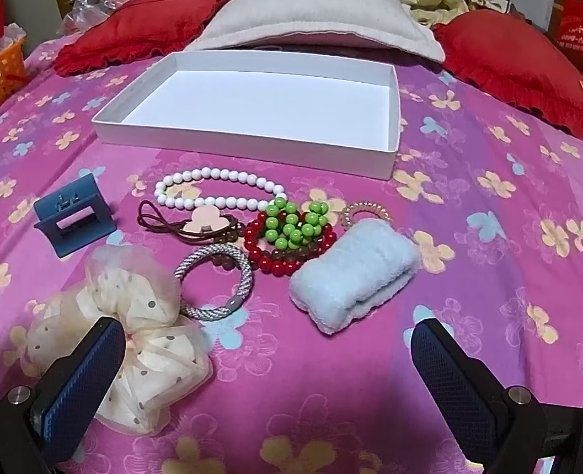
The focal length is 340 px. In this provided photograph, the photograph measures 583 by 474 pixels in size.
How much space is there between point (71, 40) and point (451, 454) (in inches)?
43.75

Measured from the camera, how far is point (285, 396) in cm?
18.9

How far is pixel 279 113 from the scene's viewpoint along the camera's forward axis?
0.381 meters

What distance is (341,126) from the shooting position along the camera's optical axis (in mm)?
362

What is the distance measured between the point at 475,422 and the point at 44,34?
195.6 cm

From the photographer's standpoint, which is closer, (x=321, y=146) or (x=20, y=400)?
(x=20, y=400)

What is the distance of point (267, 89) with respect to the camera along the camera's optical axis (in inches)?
16.59

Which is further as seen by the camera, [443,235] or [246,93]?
[246,93]

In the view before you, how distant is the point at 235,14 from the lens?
0.482 meters

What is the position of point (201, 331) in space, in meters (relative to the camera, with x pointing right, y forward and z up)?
(-0.059, 0.215, -0.063)

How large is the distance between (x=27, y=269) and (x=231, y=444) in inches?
9.28

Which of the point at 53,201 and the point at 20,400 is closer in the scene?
the point at 20,400

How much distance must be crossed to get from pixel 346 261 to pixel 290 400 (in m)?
0.091

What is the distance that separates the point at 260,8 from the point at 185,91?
207mm

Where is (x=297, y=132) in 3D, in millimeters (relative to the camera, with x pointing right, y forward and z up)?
(8, 354, 112)

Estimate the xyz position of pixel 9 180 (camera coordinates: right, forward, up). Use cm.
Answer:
(-36.2, 32.3, 7.0)

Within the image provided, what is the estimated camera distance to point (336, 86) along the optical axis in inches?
16.73

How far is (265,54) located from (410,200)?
30.5cm

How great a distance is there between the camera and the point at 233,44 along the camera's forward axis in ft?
1.603

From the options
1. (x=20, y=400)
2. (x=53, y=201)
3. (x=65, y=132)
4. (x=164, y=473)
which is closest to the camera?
(x=20, y=400)

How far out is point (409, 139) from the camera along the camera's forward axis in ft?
1.146

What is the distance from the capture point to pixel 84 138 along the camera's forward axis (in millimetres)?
368

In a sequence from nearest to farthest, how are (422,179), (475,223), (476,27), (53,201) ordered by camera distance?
(53,201), (475,223), (422,179), (476,27)
